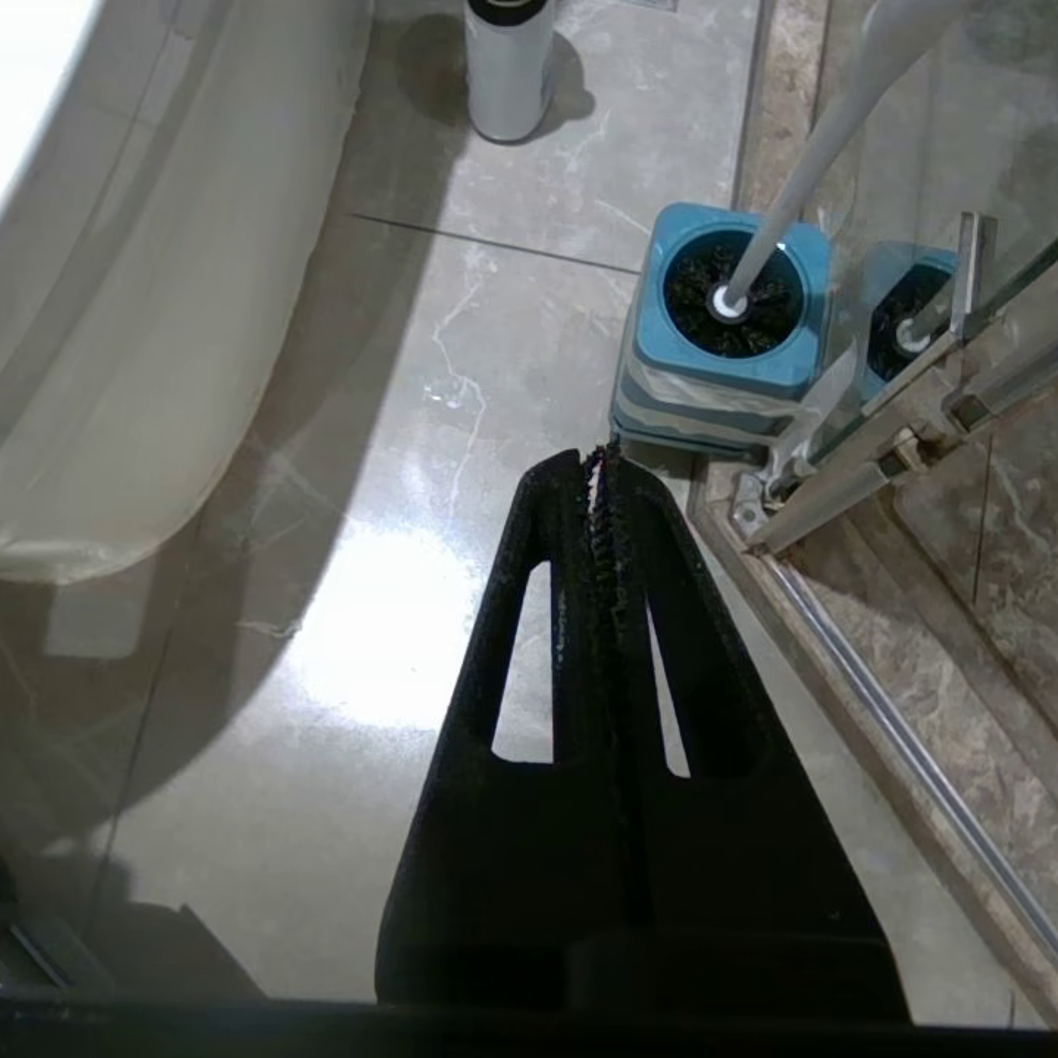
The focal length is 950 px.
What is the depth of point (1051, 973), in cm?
52.9
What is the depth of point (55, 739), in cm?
61.2
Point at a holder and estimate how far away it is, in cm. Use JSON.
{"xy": [726, 368], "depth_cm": 49.7}
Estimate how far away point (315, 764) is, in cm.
60.6
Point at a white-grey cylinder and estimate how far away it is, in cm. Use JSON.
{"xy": [509, 66], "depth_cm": 61.6}
